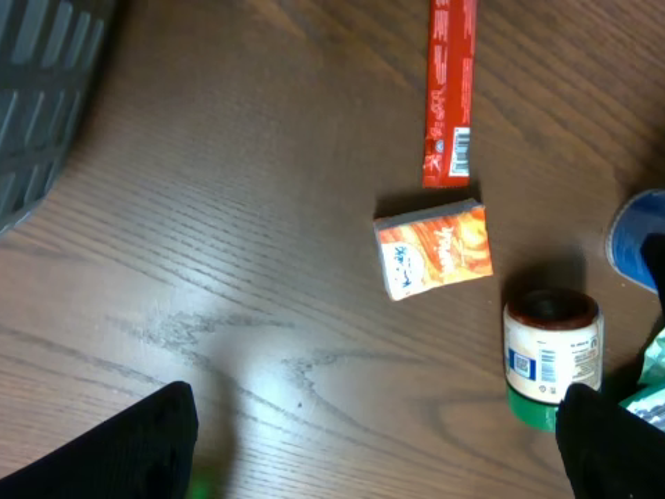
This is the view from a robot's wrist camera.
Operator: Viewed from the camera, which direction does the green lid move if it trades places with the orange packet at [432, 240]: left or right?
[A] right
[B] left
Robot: B
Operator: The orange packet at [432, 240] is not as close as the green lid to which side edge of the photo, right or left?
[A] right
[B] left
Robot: A
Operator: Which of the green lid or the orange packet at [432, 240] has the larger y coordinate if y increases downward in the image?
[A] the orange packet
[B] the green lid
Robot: B
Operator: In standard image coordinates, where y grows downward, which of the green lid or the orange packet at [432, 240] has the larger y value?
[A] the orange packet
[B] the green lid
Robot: B
